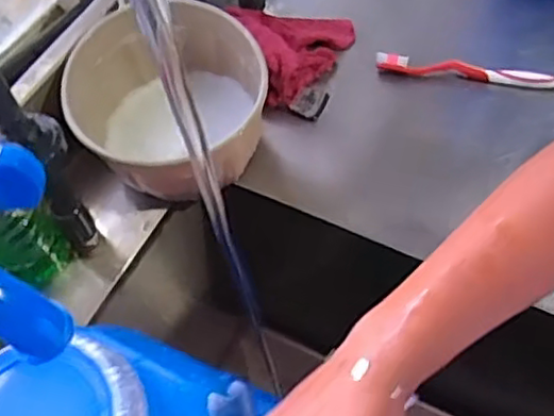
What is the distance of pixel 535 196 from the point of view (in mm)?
391

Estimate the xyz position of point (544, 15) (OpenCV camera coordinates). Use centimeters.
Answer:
(29.0, -20.8, 72.0)

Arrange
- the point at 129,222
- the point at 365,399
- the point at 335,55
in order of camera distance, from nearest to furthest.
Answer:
the point at 365,399, the point at 129,222, the point at 335,55

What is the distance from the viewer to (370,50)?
2.388ft

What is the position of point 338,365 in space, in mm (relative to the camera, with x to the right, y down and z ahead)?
(39, 95, 425)

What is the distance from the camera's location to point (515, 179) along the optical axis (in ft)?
1.379

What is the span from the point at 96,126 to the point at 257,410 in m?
0.349

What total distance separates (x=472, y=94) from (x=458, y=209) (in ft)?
0.458

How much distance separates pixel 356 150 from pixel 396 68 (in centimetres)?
10.1

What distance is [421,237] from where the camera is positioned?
603mm

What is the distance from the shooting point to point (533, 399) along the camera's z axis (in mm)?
761

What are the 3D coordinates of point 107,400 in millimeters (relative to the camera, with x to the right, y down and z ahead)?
(-97, 111, 413)

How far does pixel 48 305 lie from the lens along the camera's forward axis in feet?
0.750

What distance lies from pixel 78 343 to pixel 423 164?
36.2 cm

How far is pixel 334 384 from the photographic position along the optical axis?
1.367ft

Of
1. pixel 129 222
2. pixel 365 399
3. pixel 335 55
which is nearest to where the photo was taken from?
pixel 365 399

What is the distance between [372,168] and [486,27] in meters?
0.223

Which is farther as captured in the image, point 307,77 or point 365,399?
point 307,77

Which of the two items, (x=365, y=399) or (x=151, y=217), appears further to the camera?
(x=151, y=217)

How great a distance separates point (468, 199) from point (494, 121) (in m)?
0.100

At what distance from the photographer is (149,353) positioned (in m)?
0.476

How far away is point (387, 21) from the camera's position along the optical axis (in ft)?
2.468
